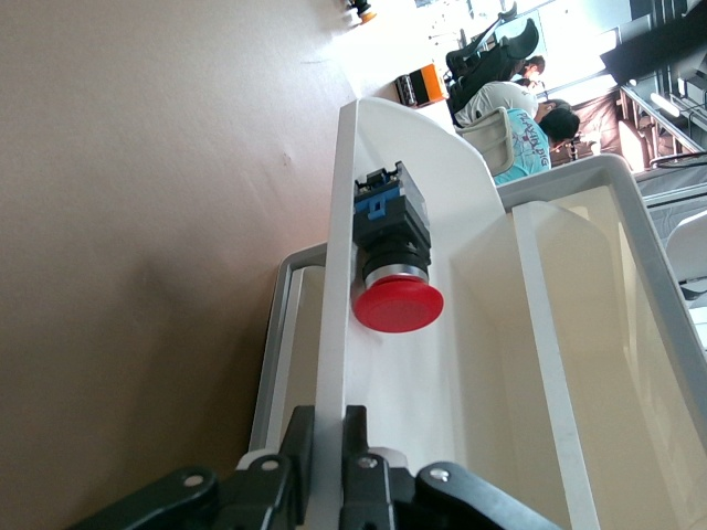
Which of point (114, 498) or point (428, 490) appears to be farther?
point (114, 498)

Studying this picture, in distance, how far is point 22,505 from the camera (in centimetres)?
19.3

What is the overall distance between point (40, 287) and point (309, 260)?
20.7cm

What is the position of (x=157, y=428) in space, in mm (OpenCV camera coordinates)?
(-121, 97, 258)

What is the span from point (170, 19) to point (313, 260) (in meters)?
0.228

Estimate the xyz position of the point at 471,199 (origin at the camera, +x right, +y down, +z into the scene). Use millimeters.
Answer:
(79, -49, 297)

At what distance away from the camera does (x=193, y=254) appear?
1.025 ft

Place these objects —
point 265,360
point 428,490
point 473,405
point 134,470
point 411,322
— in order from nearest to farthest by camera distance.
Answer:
1. point 428,490
2. point 411,322
3. point 134,470
4. point 473,405
5. point 265,360

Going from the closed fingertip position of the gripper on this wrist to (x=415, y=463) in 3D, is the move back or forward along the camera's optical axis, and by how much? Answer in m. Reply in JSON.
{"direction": "forward", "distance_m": 0.059}

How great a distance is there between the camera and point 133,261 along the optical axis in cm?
26.8

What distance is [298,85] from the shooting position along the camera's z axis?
51.3cm

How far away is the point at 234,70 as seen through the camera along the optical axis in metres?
0.406

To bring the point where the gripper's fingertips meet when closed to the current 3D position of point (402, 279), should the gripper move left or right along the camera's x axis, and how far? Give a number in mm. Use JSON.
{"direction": "right", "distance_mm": 30}

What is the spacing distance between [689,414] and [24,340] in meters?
0.320

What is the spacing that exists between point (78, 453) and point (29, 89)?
198 millimetres

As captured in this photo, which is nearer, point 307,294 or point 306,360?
point 306,360

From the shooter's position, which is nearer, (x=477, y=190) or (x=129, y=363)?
(x=129, y=363)

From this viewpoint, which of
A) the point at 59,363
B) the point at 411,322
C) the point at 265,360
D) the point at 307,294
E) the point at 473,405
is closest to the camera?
the point at 411,322

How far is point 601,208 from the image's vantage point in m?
0.306

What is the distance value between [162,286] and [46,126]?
112 mm

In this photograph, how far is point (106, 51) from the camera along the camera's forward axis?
0.284 metres

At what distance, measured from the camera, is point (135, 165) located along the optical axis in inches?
11.21

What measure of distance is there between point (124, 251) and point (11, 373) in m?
0.090

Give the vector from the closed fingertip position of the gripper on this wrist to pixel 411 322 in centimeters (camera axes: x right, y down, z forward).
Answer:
(3.5, -3.8, 3.2)

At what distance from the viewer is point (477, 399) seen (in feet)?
0.947

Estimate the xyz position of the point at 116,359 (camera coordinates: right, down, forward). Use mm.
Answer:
(-139, 52, 245)

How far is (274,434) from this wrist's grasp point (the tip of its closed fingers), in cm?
16.8
